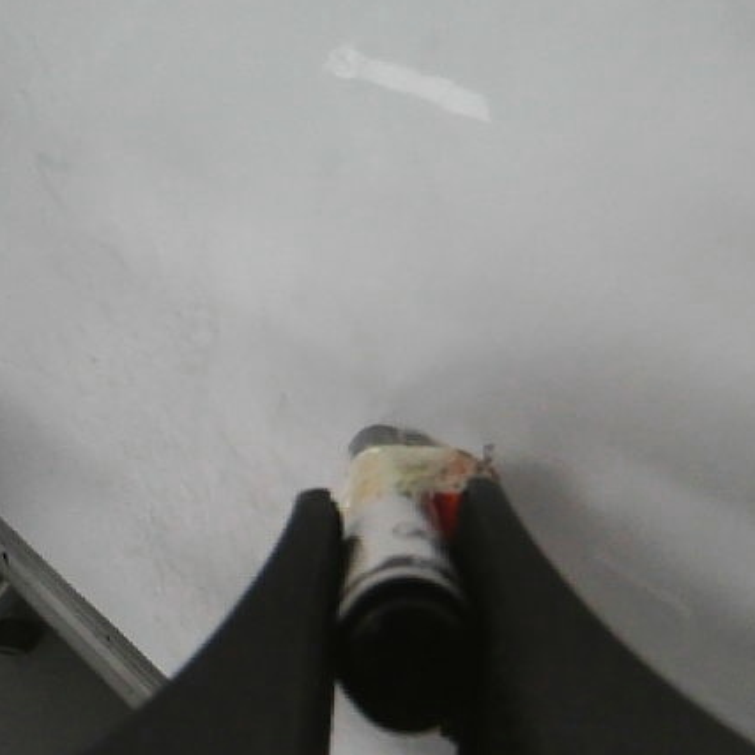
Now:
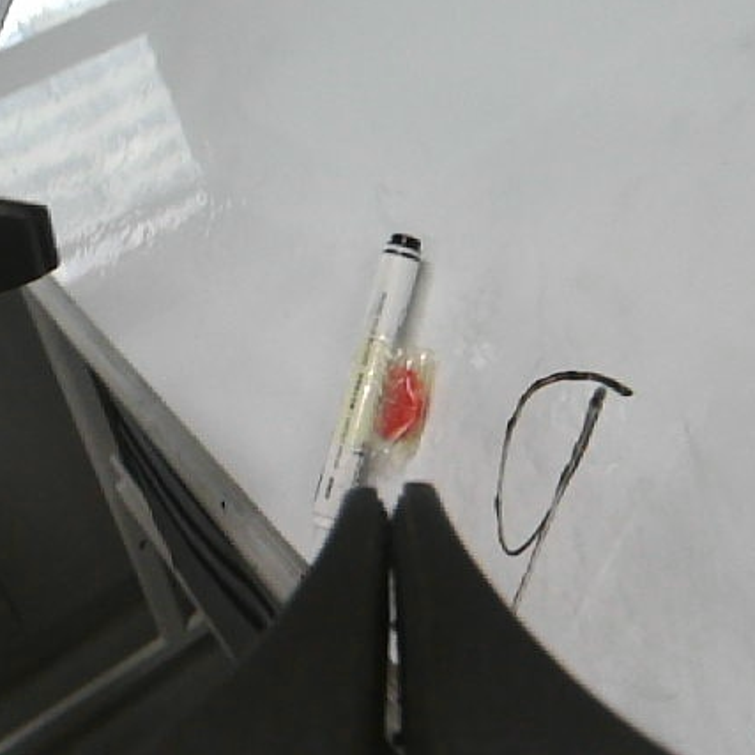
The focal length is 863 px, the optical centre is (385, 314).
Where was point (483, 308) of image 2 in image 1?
[206, 327]
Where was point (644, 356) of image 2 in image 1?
[401, 395]
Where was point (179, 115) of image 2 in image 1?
out of view
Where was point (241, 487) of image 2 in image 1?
[16, 534]
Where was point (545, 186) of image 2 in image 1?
[235, 157]
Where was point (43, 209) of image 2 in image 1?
moved
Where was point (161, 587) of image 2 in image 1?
hidden
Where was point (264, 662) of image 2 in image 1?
on the gripper
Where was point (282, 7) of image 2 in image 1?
out of view
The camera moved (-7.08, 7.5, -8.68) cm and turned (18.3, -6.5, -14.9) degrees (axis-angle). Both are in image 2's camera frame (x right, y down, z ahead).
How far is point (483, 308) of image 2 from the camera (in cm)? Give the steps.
In image 1: (206, 327)
Lens distortion: small
Without the rotation = (206, 327) rotated by (-18.3, 6.5, 14.9) degrees = (266, 571)
Disparity in y = 571 − 308 = 263 px
Pixels from centre = 571 − 314 = 257 px
Depth = (focal length × move down − pixels from centre × move ahead) / disparity = (863 × 7.5 − 257 × (-8.68)) / 263 = (6472.5 − (-2230.76)) / 263 = 8703.26 / 263 = 33.1 cm
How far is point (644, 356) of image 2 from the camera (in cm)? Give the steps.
In image 1: (401, 395)
Lens distortion: small
Without the rotation = (401, 395) rotated by (-18.3, 6.5, 14.9) degrees = (443, 706)
Disparity in y = 706 − 356 = 350 px
Pixels from centre = 706 − 314 = 392 px
Depth = (focal length × move down − pixels from centre × move ahead) / disparity = (863 × 7.5 − 392 × (-8.68)) / 350 = (6472.5 − (-3402.56)) / 350 = 9875.06 / 350 = 28.2 cm
